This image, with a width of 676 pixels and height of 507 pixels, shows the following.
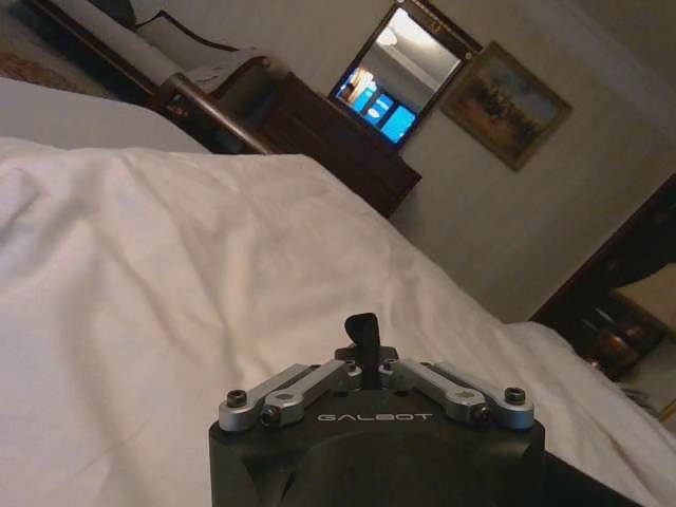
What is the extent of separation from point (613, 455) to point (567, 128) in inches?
121.10

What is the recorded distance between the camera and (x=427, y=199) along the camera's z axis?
3392 mm

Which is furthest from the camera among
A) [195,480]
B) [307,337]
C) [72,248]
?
[307,337]

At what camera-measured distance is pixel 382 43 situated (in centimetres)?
311.0

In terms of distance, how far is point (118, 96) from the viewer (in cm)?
287.8

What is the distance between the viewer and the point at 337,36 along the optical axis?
3.13 m

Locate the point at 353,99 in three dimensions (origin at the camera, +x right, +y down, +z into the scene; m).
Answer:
(0.102, -1.235, 3.220)

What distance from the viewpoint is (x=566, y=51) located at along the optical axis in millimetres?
3066

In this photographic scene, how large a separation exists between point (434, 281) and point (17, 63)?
2.49 m

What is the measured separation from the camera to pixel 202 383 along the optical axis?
0.765ft

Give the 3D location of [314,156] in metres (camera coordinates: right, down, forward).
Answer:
(-0.179, -0.710, 2.891)

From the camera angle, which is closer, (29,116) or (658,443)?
(29,116)

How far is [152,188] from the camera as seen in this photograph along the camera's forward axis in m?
0.41

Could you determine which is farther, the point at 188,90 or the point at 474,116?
the point at 474,116

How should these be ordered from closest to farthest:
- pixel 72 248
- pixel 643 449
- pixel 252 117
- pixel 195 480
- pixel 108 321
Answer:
pixel 195 480 → pixel 108 321 → pixel 72 248 → pixel 643 449 → pixel 252 117

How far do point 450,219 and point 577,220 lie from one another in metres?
1.01

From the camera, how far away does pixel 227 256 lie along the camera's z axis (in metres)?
0.40

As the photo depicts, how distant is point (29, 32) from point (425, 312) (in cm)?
334.7

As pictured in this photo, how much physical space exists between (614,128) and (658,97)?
0.36m

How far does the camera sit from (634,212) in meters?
3.29

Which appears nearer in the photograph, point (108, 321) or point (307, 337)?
point (108, 321)

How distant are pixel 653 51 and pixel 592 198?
1055 mm

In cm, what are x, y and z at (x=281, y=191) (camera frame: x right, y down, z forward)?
(-11.4, -13.1, 80.8)
